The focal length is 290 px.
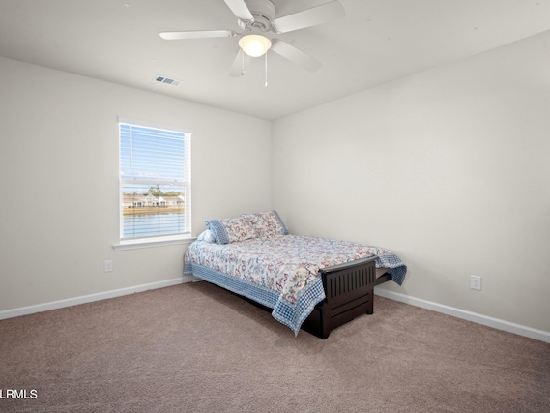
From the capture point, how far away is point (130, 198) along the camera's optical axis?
11.2ft

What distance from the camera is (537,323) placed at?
2.35 m

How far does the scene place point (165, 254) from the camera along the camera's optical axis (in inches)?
144

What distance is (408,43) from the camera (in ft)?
7.96

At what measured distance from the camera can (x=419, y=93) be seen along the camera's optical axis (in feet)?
9.84

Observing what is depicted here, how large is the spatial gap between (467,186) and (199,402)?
9.06 feet

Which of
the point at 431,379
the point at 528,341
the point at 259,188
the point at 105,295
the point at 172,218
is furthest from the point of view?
the point at 259,188

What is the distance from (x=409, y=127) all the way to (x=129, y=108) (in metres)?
3.15

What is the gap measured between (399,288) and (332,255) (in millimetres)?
1027

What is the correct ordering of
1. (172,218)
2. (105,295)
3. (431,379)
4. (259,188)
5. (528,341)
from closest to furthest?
(431,379), (528,341), (105,295), (172,218), (259,188)

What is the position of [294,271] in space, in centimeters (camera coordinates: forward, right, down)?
(229, 15, 51)

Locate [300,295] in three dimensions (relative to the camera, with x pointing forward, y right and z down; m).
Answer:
(2.20, 0.19, 0.68)

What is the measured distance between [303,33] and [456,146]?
176 cm

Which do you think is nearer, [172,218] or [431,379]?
[431,379]

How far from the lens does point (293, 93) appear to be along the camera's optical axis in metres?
3.55

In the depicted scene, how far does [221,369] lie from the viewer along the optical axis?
1.89 metres

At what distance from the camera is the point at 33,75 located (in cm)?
275

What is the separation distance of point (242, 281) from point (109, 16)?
240cm

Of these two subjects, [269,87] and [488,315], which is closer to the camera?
[488,315]

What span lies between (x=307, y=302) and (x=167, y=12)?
7.61 ft

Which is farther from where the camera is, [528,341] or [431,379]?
[528,341]

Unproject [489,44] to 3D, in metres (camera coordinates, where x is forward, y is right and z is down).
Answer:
(2.46, 1.80, -1.36)

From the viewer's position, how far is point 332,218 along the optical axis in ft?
12.7
